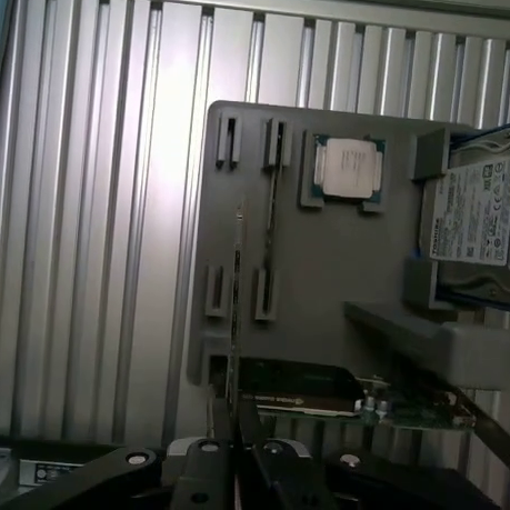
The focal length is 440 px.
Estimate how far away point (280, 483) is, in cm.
9.0
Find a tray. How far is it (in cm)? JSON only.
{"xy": [331, 277], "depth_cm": 33.6}
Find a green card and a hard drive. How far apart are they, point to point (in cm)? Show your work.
Green card: at (375, 405), depth ≈ 27.4 cm
Hard drive: at (492, 220), depth ≈ 25.2 cm
Offset across the image ≈ 13.0 cm
Depth offset = 27.4 - 25.2 = 2.2 cm
Straight-line distance = √(offset across the image² + depth offset²) = √(13.0² + 2.2²) = 13.2 cm
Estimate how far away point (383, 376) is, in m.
0.340
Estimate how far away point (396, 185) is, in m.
0.336
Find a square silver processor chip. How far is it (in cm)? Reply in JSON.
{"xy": [347, 166], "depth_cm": 32.0}
